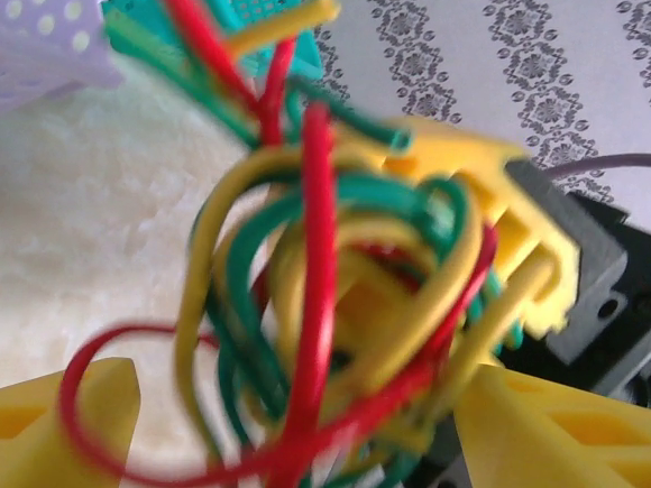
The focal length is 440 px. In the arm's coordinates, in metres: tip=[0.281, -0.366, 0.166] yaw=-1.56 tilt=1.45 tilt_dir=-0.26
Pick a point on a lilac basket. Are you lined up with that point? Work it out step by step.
Lilac basket: at (52, 39)
Where the gripper would land if lowered vertically: left of the image
Gap right in the image ≈ -0.059 m (measured in the arm's xy plane; from this camera angle, the point appears right of the landing spot)
Gap up in the image ≈ 0.149 m
Image right, in the arm's axes = (cos(yaw), sin(yaw)) = (cos(-1.56), sin(-1.56)) = (0.011, -1.000)
Image up, in the arm's axes = (-sin(yaw), cos(yaw)) = (1.000, 0.011)
Move = gap right · image right + gap up · image up = -0.059 · (0.011, -1.000) + 0.149 · (1.000, 0.011) = (0.148, 0.061) m
Target = tip + move = (0.281, -0.366) + (0.148, 0.061) = (0.429, -0.305) m
Length of the move = √(0.148² + 0.061²) = 0.160 m
Lined up (within 0.02 m)? 0.160 ≥ 0.02, so no
